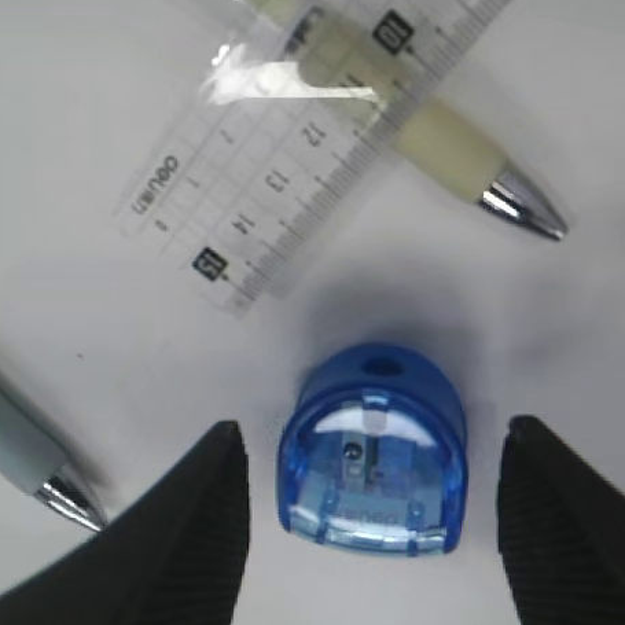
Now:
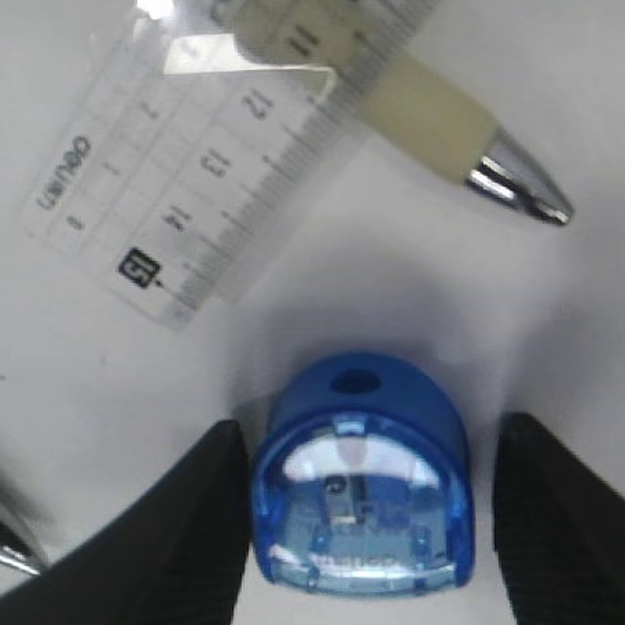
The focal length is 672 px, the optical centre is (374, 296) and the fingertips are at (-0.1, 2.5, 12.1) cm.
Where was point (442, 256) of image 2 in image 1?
[458, 264]
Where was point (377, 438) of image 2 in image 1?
[396, 413]
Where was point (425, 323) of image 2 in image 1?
[440, 320]
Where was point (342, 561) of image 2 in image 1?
[352, 516]
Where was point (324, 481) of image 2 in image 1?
[345, 447]
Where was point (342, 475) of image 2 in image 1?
[360, 444]
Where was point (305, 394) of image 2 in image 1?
[339, 373]
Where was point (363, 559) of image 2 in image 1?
[369, 516]
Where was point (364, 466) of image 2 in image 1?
[383, 434]
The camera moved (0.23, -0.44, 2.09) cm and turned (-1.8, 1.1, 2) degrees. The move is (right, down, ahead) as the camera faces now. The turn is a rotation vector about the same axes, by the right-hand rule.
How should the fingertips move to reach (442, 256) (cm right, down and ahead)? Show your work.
In image 1: (458, 264)
Lens distortion: small
Corrected for the turn = (458, 264) rotated by (1.8, -1.1, -2) degrees = (444, 240)
Disparity in y = 240 - 256 = -16 px
Pixels from centre = 240 - 296 = -56 px
Depth = (focal length * move down - pixels from centre * move ahead) / disparity = (672 * (-0.44) - (-56) * 2.09) / (-16) = (-295.68 - (-117.04)) / (-16) = -178.64 / (-16) = 11.2 cm
Right of the camera = (x - centre x) * depth / focal length = (442 - 374) * 11.2 / 672 = 1.1 cm
Down from the camera = (y - centre y) * depth / focal length = (256 - 296) * 11.2 / 672 = -0.7 cm
From the fingertips = (right, down, depth) - fingertips = (1.1, -0.7, 11.2) - (-0.1, 2.5, 12.1) = (1.2, -3.2, -0.9) cm
Would the fingertips close on that exact spot? no
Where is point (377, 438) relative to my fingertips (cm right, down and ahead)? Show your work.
In image 1: (396, 413)
Lens distortion: small
Corrected for the turn = (396, 413) rotated by (1.8, -1.1, -2) degrees = (387, 391)
Disparity in y = 391 - 438 = -47 px
Pixels from centre = 391 - 296 = 95 px
Depth = (focal length * move down - pixels from centre * move ahead) / disparity = (672 * (-0.44) - 95 * 2.09) / (-47) = (-295.68 - 198.55) / (-47) = -494.23 / (-47) = 10.5 cm
Right of the camera = (x - centre x) * depth / focal length = (377 - 374) * 10.5 / 672 = 0.0 cm
Down from the camera = (y - centre y) * depth / focal length = (438 - 296) * 10.5 / 672 = 2.2 cm
From the fingertips = (right, down, depth) - fingertips = (0.0, 2.2, 10.5) - (-0.1, 2.5, 12.1) = (0.1, -0.3, -1.6) cm
Would the fingertips close on that exact spot? yes
